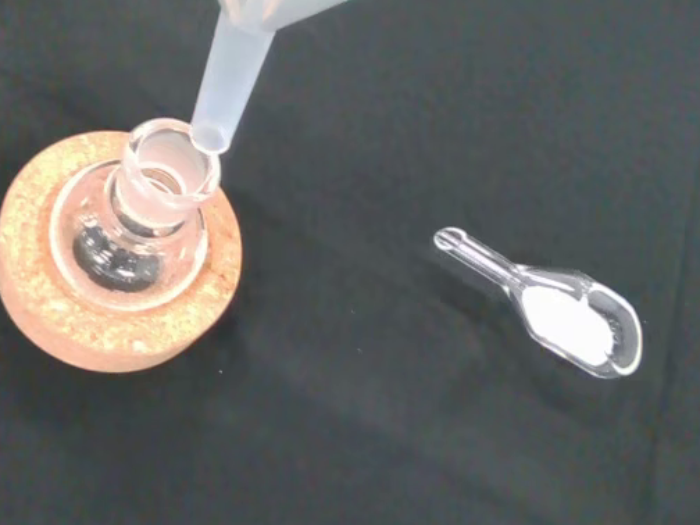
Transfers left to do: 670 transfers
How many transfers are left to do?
670 transfers
What's the camera depth reading for the flask seen at column 149, row 211? Roughly is fine. Use a full sentence.
The camera is separated from the flask seen at column 149, row 211 by 236 mm.
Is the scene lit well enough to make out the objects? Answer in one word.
Yes
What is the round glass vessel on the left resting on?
It is resting on a thick, round, cork-like ring.
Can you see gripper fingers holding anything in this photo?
No gripper fingers are visible
